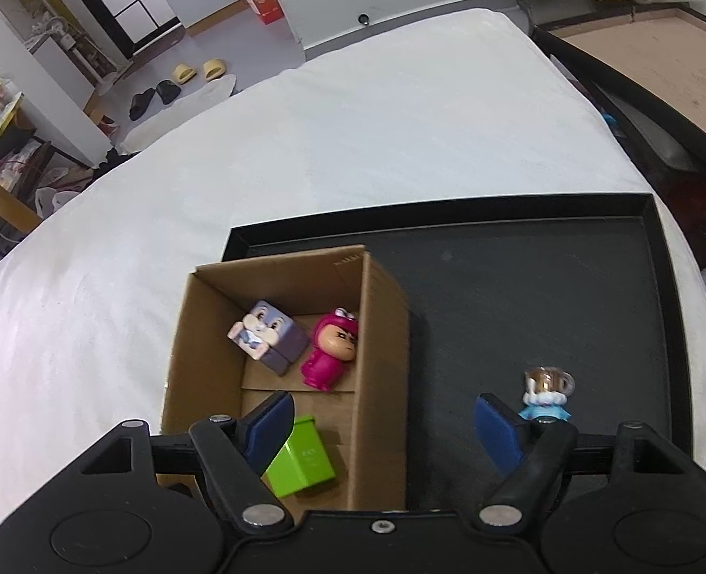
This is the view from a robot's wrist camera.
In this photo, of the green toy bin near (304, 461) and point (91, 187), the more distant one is point (91, 187).
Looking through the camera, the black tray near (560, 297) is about 29 cm away.
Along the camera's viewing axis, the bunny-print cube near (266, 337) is 31 cm out.
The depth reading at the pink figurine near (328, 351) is 30 cm.
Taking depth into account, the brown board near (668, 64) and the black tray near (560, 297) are 46 cm apart.
